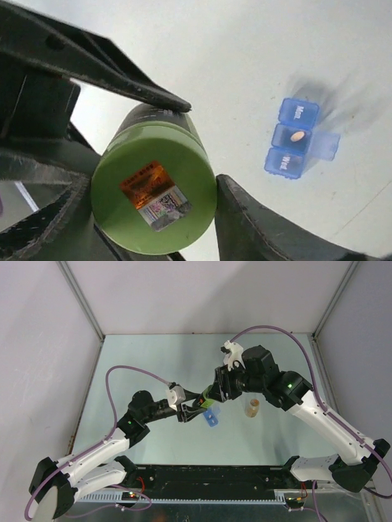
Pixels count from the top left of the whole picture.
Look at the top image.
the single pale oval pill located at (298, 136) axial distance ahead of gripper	16.8 cm
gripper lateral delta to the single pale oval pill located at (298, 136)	right 15.3 cm
